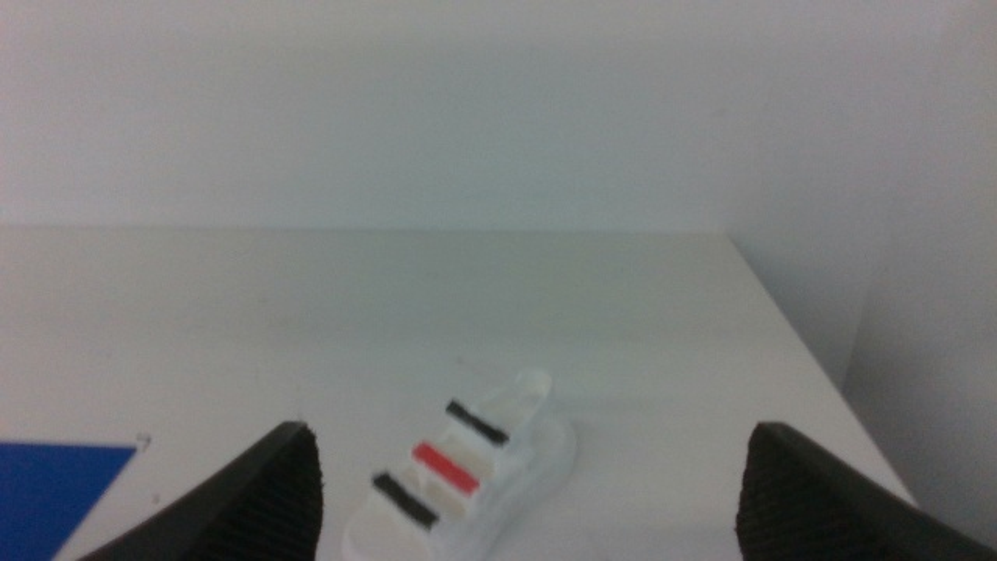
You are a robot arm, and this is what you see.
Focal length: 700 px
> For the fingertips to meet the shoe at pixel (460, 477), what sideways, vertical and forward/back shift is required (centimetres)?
Left 2.5 cm / down 11.9 cm / forward 16.2 cm.
